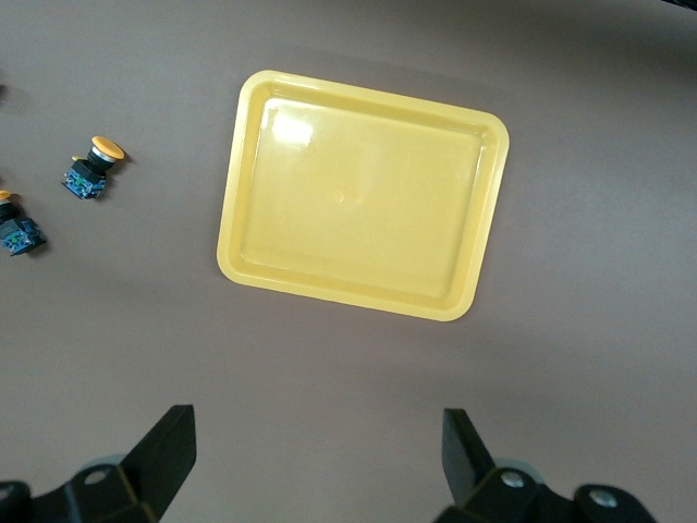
Query: From where this photo was taken, how far away is the yellow tray at column 359, row 197?
Result: 21.7 inches
Query: how far apart the yellow button at column 94, row 169 and the yellow tray at column 359, row 197
Result: 13.4 inches
Query: Estimate the distance from the camera to the yellow button at column 94, row 169.
Result: 20.8 inches
Query: How far is point column 310, row 145 from me, looking through this camera?
Result: 21.3 inches
Query: Camera distance of point column 523, row 174?
Result: 21.5 inches
